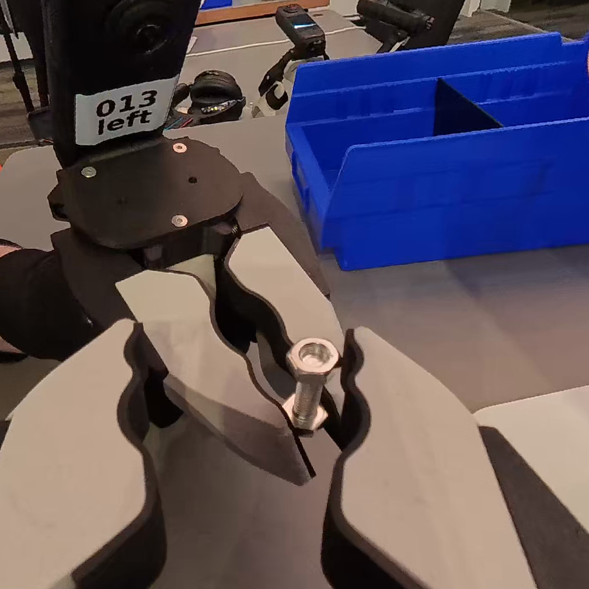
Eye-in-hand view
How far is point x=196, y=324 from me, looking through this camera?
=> 0.158 metres
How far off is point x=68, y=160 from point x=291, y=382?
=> 0.131 metres
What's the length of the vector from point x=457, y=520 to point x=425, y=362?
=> 0.239 metres
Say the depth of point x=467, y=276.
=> 0.377 metres
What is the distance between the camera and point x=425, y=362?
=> 0.304 metres
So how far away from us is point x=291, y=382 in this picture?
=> 0.187 metres
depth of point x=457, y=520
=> 0.072 metres
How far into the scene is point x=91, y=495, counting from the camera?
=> 0.069 metres
